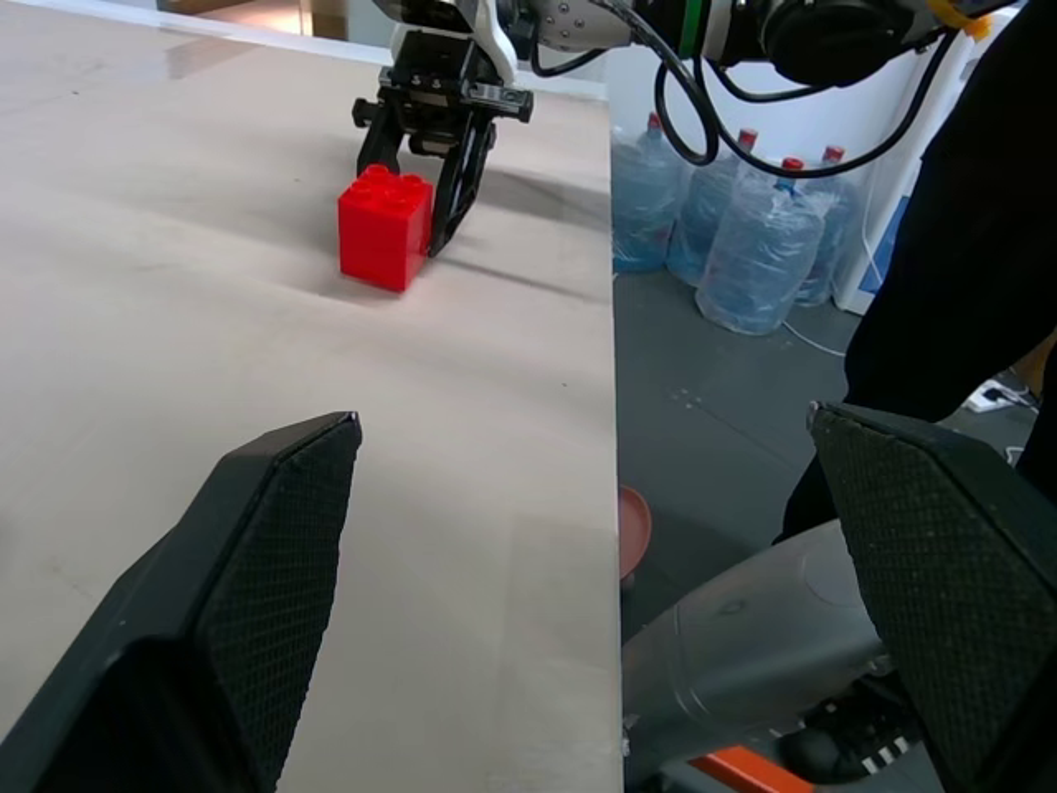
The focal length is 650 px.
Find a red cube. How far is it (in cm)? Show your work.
Location: (383, 210)
Endpoints: (381, 287), (387, 168)
Size in the image = √((387 - 381)² + (287 - 168)²) = 119 px
Actual size ≈ 5.2 cm
Depth = focal length × actual size / size in the image = 650 × 5.2 / 119 = 28.4 cm
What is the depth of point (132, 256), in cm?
28.7
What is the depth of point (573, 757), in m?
0.147
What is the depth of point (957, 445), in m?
0.075
